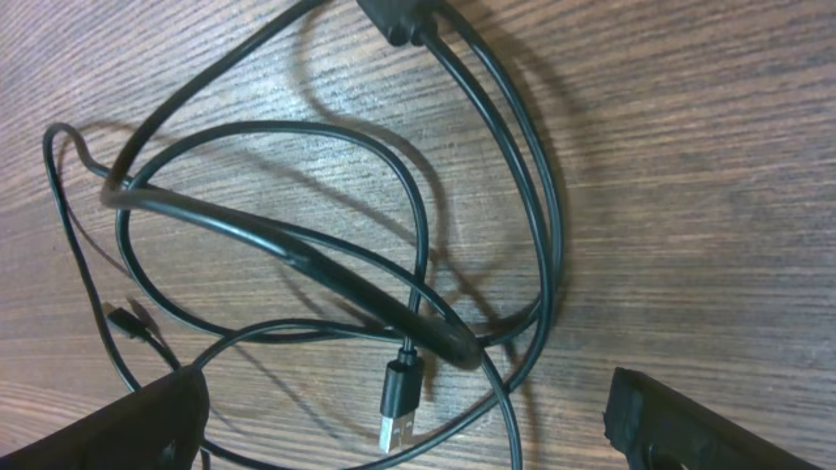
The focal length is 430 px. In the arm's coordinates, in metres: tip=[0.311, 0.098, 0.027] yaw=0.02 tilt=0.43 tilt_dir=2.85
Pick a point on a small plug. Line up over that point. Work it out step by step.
Small plug: pixel (405, 370)
Going straight down, the gripper lands at: (464, 314)
Offset right in the image ≈ -0.015 m
Offset up in the image ≈ -0.017 m
Image right, in the arm's axes = (cos(yaw), sin(yaw)) = (cos(0.02), sin(0.02)) = (1.000, 0.020)
Image up, in the arm's axes = (-sin(yaw), cos(yaw)) = (-0.020, 1.000)
Move = offset right · image right + offset up · image up = -0.015 · (1.000, 0.020) + (-0.017) · (-0.020, 1.000) = (-0.015, -0.017) m
Target = tip + move = (0.311, 0.098) + (-0.015, -0.017) = (0.296, 0.081) m
Length of the move = √((-0.015)² + (-0.017)²) = 0.023 m
Lined up before the move (within 0.02 m)? 0.023 ≥ 0.02, so no
